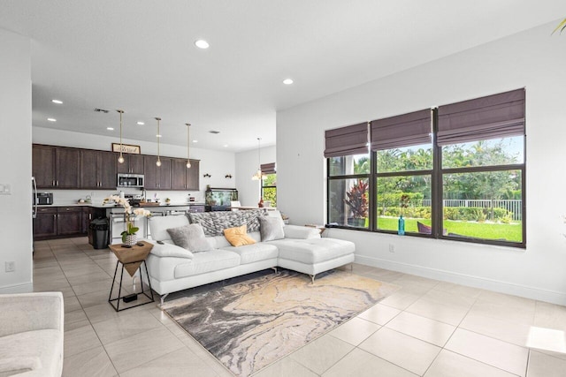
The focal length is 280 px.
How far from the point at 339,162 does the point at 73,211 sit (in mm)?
7182

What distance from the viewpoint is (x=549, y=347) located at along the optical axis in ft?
7.22

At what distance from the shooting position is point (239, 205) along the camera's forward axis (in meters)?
9.74

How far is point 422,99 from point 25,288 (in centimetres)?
571

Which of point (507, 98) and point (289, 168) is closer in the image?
point (507, 98)

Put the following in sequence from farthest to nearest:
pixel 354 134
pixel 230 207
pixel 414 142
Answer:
pixel 230 207 > pixel 354 134 > pixel 414 142

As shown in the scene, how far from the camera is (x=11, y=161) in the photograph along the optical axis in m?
3.22

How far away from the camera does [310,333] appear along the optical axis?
7.98 feet

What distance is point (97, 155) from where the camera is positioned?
801 cm

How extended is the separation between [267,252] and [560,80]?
4027mm

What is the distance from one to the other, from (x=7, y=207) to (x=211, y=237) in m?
2.36

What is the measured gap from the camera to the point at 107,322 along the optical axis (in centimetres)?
263

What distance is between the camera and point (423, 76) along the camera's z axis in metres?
4.05

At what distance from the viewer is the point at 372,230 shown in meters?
4.70

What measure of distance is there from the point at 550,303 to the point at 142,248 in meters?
4.56

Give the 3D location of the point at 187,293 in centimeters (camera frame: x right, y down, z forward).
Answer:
(-118, 129, 339)

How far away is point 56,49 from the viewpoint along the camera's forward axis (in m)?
3.56

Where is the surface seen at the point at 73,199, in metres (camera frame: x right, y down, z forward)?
(-5.98, 0.30, 7.91)

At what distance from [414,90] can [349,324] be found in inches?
135

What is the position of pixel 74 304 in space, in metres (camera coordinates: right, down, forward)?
(-2.32, 1.29, 3.08)

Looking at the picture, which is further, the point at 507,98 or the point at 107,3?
the point at 507,98

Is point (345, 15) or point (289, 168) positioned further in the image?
point (289, 168)

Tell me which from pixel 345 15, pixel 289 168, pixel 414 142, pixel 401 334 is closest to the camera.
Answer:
pixel 401 334
